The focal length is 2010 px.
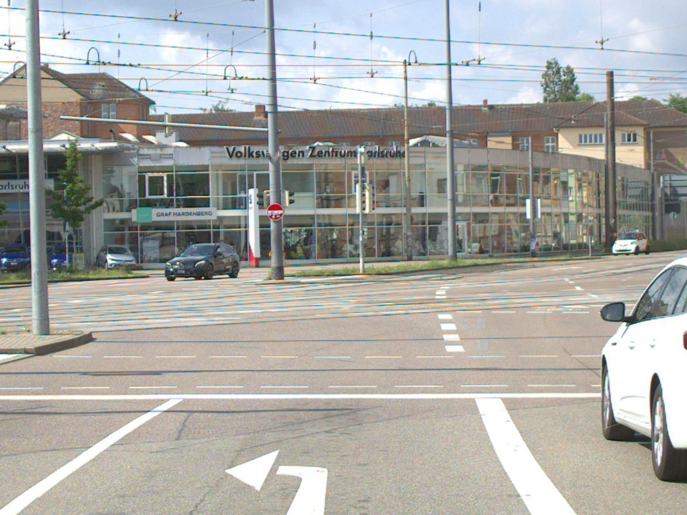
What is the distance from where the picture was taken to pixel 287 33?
71.4 meters

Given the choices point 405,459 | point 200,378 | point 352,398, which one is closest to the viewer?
point 405,459

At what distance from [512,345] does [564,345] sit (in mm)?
758

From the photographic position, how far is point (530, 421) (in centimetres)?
1717

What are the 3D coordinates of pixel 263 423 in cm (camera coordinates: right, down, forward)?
(-66, 138, 1671)

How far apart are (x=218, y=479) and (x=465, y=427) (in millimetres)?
4286

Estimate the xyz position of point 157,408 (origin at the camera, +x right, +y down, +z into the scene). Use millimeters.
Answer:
(-1683, 1362, 18163)

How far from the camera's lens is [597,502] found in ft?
38.5

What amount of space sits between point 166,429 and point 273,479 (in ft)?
11.7

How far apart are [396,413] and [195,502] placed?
6.32 meters

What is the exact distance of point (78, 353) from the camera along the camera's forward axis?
2713 centimetres

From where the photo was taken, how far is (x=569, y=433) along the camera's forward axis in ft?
52.5

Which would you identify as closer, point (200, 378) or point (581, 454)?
point (581, 454)

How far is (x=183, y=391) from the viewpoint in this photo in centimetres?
2042

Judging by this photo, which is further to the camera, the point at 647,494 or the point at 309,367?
the point at 309,367

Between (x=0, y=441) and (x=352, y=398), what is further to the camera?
(x=352, y=398)

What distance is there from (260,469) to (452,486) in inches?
59.6

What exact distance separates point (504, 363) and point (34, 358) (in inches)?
235

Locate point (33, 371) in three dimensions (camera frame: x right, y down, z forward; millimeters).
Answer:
(-3618, 1322, 23350)

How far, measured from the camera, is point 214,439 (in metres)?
15.4

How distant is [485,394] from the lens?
20121 millimetres

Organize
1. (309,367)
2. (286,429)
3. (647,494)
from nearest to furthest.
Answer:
(647,494) < (286,429) < (309,367)

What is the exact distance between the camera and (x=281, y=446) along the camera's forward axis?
14.9 metres
